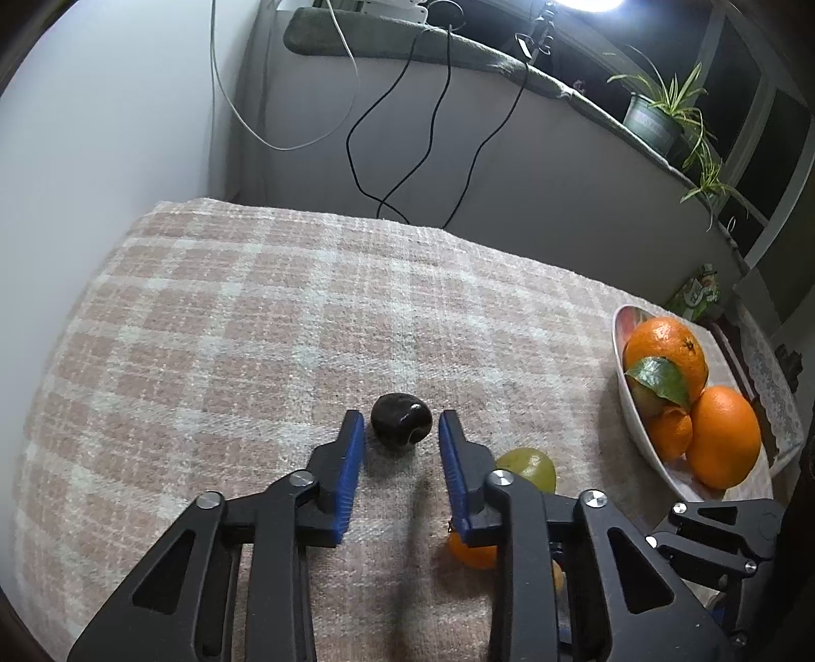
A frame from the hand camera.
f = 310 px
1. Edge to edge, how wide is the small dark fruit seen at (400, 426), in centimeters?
approximately 2.4 cm
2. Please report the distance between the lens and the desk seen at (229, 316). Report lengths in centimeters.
approximately 14.2 cm
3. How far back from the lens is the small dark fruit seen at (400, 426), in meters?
approximately 0.117 m
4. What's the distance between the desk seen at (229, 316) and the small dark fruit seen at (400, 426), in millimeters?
approximately 101 mm
